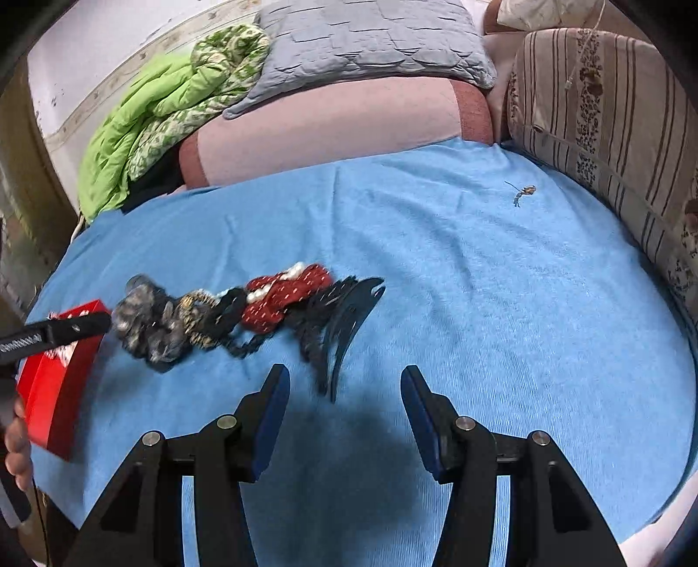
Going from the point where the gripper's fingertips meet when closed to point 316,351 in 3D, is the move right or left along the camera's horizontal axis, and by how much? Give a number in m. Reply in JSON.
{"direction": "left", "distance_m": 0.020}

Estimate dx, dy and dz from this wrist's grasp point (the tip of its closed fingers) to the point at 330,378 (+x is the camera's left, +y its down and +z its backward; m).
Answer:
(0.010, 0.018, -0.053)

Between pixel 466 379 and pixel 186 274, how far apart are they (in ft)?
1.118

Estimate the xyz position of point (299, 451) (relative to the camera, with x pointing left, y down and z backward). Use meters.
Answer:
(0.029, 0.098, -0.153)

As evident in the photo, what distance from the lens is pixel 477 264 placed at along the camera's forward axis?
0.781 feet

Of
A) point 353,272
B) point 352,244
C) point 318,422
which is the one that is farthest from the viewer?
point 352,244

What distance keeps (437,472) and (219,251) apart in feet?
1.176

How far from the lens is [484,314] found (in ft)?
0.654

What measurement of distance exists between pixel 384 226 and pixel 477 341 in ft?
0.581

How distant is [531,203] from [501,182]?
0.072 m

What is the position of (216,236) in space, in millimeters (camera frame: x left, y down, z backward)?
(195, -98, -368)

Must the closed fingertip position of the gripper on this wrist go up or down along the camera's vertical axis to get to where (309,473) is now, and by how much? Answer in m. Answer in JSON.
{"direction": "down", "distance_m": 0.072}

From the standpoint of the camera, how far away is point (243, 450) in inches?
2.54

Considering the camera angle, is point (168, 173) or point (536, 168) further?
point (168, 173)

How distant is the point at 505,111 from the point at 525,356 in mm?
606

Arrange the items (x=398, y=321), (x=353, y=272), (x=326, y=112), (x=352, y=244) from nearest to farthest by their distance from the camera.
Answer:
(x=398, y=321), (x=353, y=272), (x=352, y=244), (x=326, y=112)

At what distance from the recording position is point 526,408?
0.140 metres

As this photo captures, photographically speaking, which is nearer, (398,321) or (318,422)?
(318,422)

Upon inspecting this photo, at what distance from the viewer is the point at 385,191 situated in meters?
0.364

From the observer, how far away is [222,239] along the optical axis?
358 millimetres

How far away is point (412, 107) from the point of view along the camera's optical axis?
45.9 cm

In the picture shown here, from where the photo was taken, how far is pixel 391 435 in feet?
0.498

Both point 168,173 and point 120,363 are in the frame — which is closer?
point 120,363

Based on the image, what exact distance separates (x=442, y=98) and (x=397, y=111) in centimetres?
11.5

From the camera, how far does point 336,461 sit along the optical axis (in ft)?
0.478

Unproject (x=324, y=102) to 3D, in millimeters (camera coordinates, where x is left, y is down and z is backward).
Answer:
(43, -431, -466)

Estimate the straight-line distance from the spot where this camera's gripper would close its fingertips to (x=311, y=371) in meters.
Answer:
0.072
